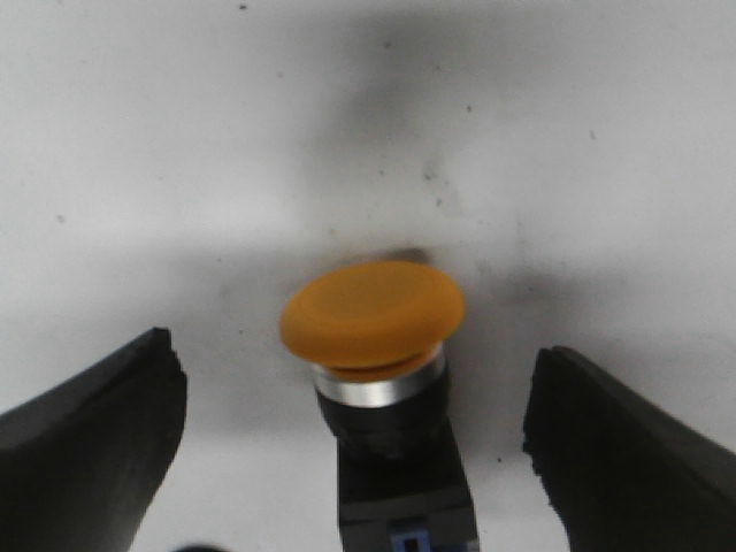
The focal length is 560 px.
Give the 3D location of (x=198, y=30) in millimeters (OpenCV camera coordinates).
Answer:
(-38, -49, 126)

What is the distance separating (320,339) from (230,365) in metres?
0.048

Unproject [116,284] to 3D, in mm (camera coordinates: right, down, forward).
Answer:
(-62, 8, 139)

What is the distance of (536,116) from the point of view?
0.132 m

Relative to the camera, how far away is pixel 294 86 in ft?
0.424

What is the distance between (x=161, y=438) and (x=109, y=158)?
0.067 metres

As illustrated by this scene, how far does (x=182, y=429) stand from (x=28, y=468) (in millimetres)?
49

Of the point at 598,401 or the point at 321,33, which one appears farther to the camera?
the point at 321,33

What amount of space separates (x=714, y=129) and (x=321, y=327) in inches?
4.08

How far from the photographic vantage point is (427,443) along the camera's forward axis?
0.391 ft

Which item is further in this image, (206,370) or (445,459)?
(206,370)

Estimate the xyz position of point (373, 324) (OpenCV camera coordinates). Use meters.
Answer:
(0.001, 0.014, 0.105)

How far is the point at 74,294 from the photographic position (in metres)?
0.139

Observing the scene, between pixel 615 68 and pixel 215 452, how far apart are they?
0.137 meters

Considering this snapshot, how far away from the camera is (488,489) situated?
155 millimetres

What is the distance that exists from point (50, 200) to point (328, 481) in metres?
0.100

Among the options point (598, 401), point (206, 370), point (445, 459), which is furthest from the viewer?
point (206, 370)

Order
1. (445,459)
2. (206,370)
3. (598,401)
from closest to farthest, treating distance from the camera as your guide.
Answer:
(598,401) < (445,459) < (206,370)

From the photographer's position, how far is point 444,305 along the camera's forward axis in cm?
11.2

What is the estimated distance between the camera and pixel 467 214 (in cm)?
13.7

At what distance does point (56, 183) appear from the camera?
133 mm

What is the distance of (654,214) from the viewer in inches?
5.45
